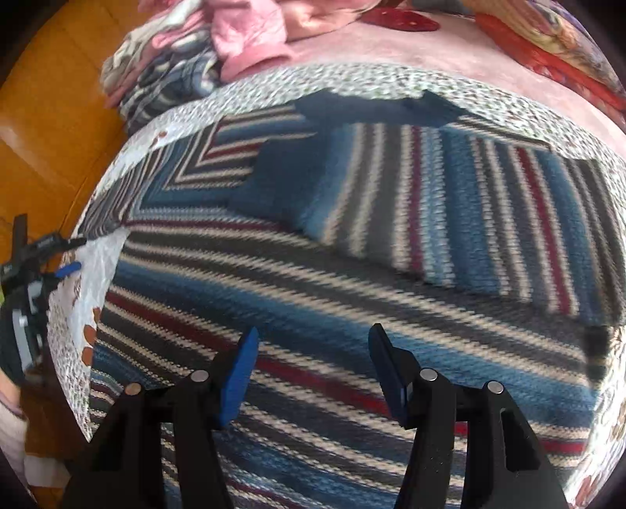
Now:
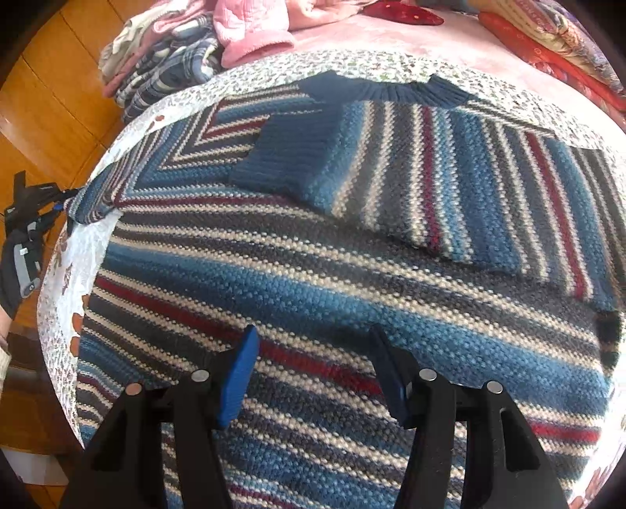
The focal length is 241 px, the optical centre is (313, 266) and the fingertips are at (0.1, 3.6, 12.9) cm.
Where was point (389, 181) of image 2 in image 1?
[377, 209]
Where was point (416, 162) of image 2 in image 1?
[405, 187]
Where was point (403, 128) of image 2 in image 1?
[392, 151]
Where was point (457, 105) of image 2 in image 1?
[449, 121]
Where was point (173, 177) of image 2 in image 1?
[177, 198]
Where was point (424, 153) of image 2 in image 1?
[413, 177]
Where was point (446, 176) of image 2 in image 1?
[433, 200]
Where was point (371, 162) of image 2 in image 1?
[360, 189]
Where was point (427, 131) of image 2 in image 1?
[416, 154]
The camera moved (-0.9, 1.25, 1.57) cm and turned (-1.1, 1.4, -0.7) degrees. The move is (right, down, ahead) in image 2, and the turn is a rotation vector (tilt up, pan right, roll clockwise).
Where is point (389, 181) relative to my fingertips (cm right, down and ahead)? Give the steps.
In image 1: (377, 209)
Lens distortion: too large to triangulate
Depth by eye ≈ 14.5 cm
Right of the camera ≈ 5.0 cm
Down from the camera ≈ -5.6 cm
From the fingertips = (right, down, depth) − fingertips = (5.0, -5.6, 14.5) − (0.1, 3.6, 12.9) = (4.9, -9.2, 1.6) cm
Would closing now pinch that exact spot? no
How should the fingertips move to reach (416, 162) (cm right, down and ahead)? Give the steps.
In image 1: (405, 187)
Lens distortion: too large to triangulate
Depth by eye ≈ 14.8 cm
Right of the camera ≈ 7.4 cm
Down from the camera ≈ -7.4 cm
From the fingertips = (right, down, depth) − fingertips = (7.4, -7.4, 14.8) − (0.1, 3.6, 12.9) = (7.3, -11.0, 1.9) cm
Would closing now pinch that exact spot? no
